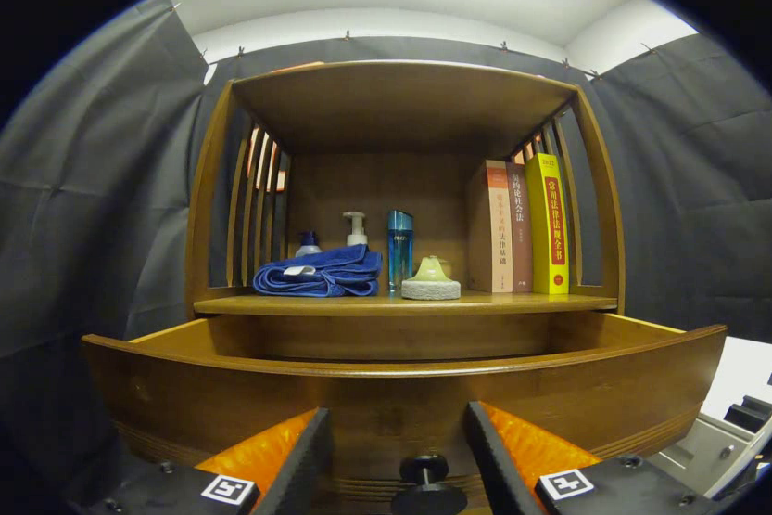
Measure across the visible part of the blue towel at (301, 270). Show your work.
Physical size ≈ 20.3 cm
Edges: (256, 272), (380, 269)
Size in the image = √((380 − 256)² + (272 − 269)²) = 124 px
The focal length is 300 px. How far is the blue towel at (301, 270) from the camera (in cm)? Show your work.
Distance = focal length × physical size ÷ size in the image = 300 × 20.3 ÷ 124 = 49.1 cm
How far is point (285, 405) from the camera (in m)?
0.15
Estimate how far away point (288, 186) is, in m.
0.70
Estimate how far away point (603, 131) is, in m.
1.08
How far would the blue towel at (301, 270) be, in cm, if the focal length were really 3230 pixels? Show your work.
Distance = focal length × physical size ÷ size in the image = 3230 × 20.3 ÷ 124 = 528.8 cm
